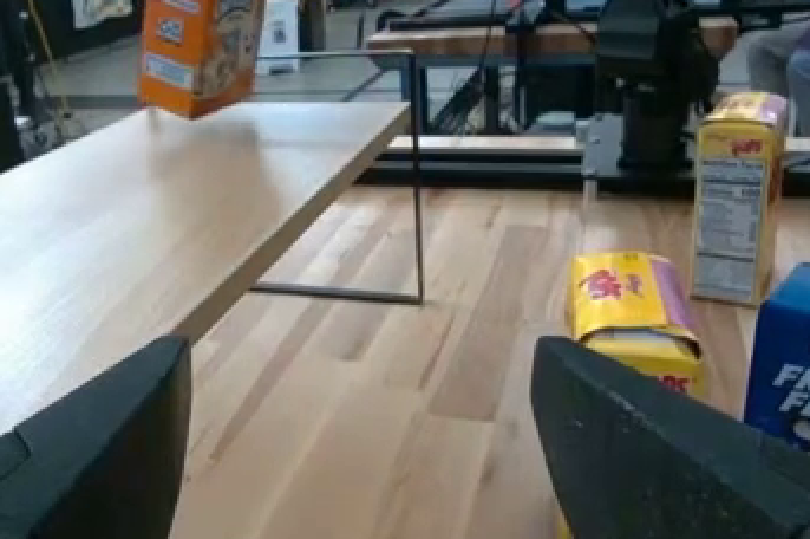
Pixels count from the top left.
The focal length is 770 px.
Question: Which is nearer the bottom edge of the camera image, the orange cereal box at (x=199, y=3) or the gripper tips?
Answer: The gripper tips

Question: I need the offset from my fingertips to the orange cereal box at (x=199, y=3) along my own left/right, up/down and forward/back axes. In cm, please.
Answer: Left 6.9 centimeters, up 3.4 centimeters, forward 35.2 centimeters

